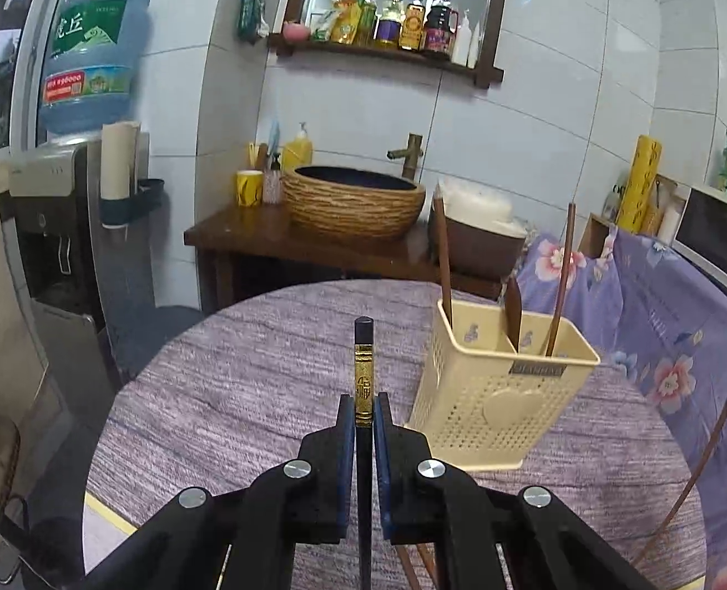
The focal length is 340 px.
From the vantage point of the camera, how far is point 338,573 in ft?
0.639

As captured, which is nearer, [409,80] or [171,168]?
[171,168]

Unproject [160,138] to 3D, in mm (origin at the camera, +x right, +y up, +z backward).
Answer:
(-531, 420, -711)

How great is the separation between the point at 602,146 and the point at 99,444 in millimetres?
1566

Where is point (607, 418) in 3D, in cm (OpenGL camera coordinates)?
(36.1, -17.6, -38.1)

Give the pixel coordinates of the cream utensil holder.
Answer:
(496, 394)

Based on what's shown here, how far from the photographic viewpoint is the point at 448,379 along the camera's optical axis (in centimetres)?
23.9

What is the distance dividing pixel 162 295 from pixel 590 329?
122.6 centimetres

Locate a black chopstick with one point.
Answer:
(363, 365)

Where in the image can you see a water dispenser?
(64, 210)

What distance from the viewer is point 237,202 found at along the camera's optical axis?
1023 millimetres

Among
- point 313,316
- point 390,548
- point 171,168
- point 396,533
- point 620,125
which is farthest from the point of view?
point 620,125

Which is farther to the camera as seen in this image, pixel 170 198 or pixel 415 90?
pixel 415 90

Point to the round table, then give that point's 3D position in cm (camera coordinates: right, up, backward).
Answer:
(252,388), at (-12.5, -10.3, -35.6)

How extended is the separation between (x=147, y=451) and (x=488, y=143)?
1.217m

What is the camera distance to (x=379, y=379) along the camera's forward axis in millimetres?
408

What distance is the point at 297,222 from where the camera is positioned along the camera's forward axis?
851 millimetres

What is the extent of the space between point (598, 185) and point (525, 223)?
0.437m

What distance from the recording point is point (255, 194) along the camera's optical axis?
100.7 cm

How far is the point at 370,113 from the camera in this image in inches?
40.57

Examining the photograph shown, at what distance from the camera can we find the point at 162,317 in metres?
0.864
